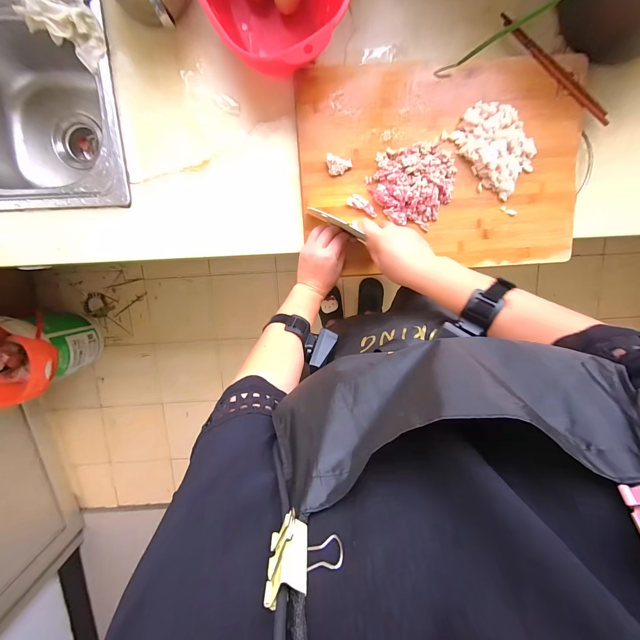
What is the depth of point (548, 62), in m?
0.473
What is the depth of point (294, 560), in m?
0.142
